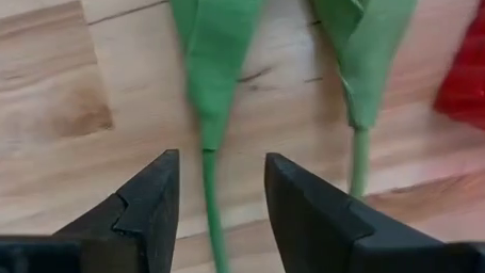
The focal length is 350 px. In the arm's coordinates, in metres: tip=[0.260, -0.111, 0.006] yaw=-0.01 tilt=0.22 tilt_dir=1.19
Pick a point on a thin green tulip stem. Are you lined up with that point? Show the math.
Thin green tulip stem: at (214, 225)
Where the gripper would land: (221, 159)
Error right in the picture ≈ -0.002 m
Error up in the picture ≈ -0.024 m
Picture right, in the arm's axes = (cos(yaw), sin(yaw)) = (cos(-0.01), sin(-0.01)) = (1.000, -0.010)
Picture up, in the arm's axes = (-sin(yaw), cos(yaw)) = (0.010, 1.000)
Move = error right × picture right + error up × picture up = -0.002 × (1.000, -0.010) + (-0.024) × (0.010, 1.000) = (-0.002, -0.024) m
Goal = tip + move = (0.260, -0.111) + (-0.002, -0.024) = (0.258, -0.135) m
Distance to move = √((-0.002)² + (-0.024)²) = 0.024 m
Lined up (within 0.02 m)? 0.024 ≥ 0.02, so no
